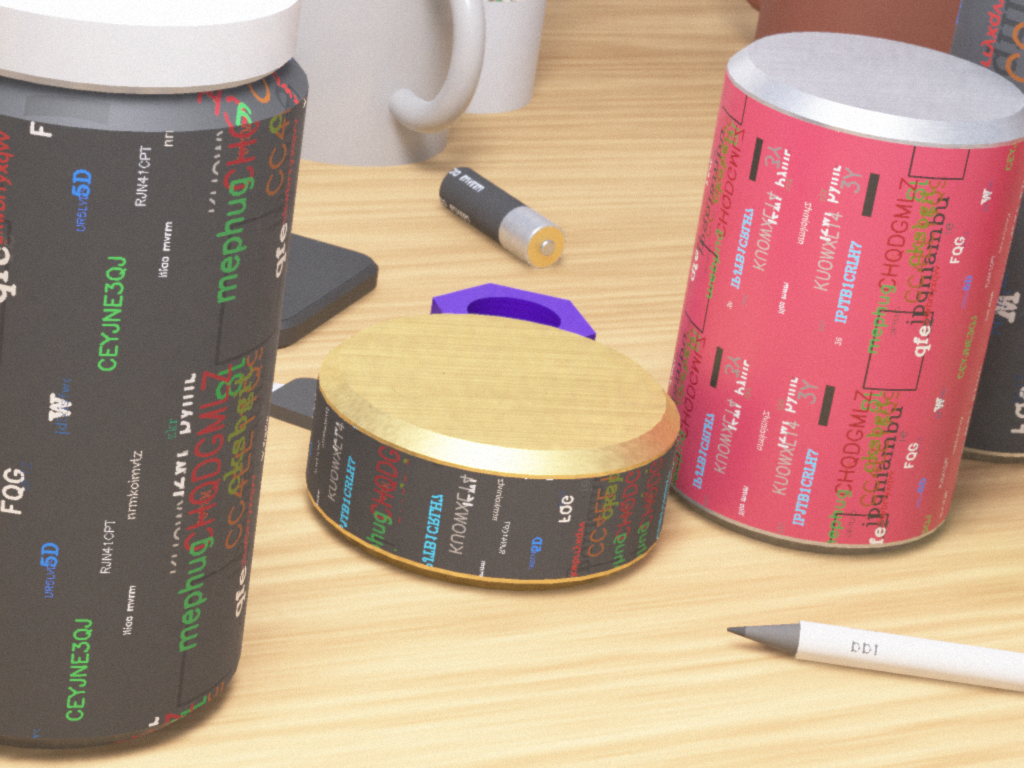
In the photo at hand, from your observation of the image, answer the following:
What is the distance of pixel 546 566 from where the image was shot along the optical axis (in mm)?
595

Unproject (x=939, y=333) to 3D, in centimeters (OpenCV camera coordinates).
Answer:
(9.9, -1.2, 62.0)

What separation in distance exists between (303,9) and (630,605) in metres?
0.30

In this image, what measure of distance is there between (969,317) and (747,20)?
0.48 meters

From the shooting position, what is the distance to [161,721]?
515mm

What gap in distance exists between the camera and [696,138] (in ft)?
3.06

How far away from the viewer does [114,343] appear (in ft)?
1.56

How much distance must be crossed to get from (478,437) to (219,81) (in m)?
0.14

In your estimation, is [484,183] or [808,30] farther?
[808,30]

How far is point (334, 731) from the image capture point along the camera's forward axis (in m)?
0.53

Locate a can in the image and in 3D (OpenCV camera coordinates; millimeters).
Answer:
(843, 289), at (76, -22, 610)

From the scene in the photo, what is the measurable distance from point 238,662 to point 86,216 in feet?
0.38

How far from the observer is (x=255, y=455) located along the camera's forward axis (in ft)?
1.69

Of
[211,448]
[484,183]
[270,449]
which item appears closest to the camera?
[211,448]

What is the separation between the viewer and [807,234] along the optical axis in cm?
60.9

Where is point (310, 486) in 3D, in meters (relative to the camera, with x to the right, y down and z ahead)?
(-0.047, 0.024, 0.619)

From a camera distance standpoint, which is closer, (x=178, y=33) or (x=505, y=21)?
(x=178, y=33)

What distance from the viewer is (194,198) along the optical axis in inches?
18.49
